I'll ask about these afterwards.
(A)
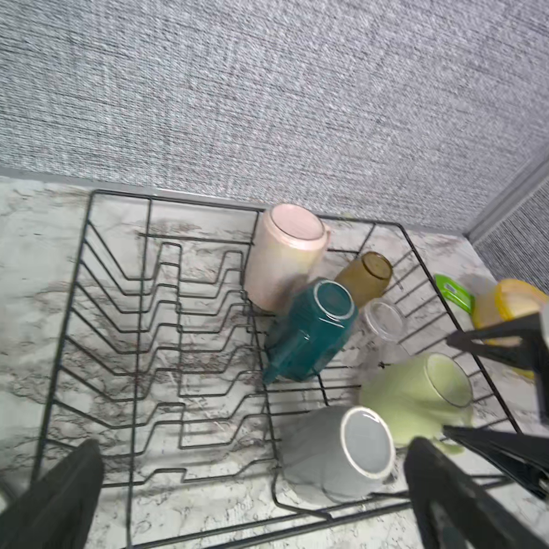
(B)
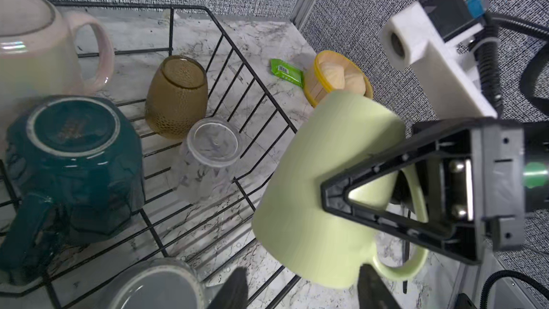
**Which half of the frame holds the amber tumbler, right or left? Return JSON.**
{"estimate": "left"}

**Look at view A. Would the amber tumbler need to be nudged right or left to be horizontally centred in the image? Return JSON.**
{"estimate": "left"}

